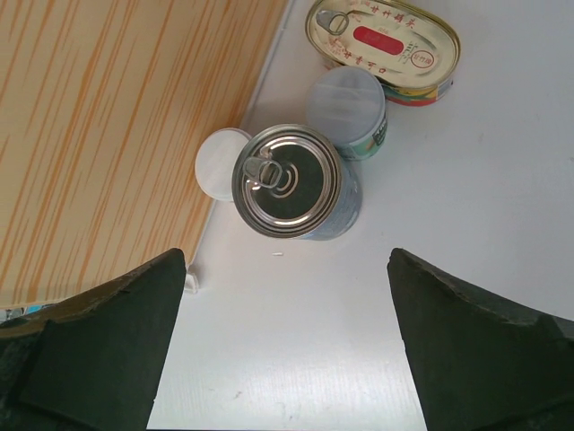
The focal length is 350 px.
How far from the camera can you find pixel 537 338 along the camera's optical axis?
0.204 feet

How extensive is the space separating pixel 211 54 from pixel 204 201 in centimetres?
14.6

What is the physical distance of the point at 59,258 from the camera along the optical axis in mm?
245

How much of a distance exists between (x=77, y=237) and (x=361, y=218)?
244 mm

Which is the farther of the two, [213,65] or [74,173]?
[213,65]

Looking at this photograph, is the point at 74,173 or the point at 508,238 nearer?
the point at 74,173

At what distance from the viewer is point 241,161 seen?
27.2cm

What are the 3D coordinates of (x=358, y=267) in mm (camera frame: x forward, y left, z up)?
(344, -67, -51)

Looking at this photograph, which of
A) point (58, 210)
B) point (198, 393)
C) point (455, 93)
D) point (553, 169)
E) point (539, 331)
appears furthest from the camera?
point (198, 393)

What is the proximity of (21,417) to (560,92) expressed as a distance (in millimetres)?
394

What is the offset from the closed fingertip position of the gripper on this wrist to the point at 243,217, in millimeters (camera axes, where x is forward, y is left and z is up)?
(118, 34, 15)

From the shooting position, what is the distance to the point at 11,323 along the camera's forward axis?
7.5 centimetres

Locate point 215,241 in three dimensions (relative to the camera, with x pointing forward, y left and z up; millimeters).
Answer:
(398, 84, -29)

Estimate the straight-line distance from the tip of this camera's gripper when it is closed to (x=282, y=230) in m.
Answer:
0.107

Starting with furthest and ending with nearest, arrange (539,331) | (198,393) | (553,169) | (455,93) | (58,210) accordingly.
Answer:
(198,393), (455,93), (553,169), (58,210), (539,331)

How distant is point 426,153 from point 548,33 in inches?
5.62

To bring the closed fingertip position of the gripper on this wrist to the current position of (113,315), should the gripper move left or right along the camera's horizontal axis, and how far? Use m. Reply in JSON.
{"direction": "left", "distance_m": 0.043}

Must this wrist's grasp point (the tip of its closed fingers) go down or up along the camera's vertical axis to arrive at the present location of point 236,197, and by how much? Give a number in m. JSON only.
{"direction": "up", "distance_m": 0.031}

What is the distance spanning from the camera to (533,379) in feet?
0.205

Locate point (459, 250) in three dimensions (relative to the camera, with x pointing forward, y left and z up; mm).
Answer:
(315, -153, -32)

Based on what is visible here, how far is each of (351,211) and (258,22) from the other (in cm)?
21.5

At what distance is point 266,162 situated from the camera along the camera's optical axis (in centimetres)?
26.8

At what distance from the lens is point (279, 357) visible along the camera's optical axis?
0.363m

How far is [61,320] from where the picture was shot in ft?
0.248

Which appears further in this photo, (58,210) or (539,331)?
(58,210)

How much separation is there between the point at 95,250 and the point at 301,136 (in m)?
0.182

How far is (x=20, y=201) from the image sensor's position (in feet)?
0.684
